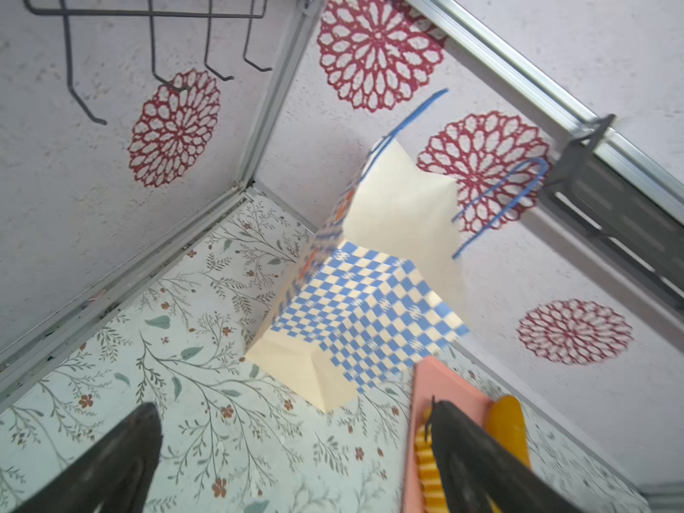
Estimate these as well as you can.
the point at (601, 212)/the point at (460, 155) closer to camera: point at (601, 212)
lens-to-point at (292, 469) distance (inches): 15
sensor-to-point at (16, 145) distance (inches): 8
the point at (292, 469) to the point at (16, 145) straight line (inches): 17
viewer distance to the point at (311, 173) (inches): 25
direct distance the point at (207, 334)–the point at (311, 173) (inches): 15
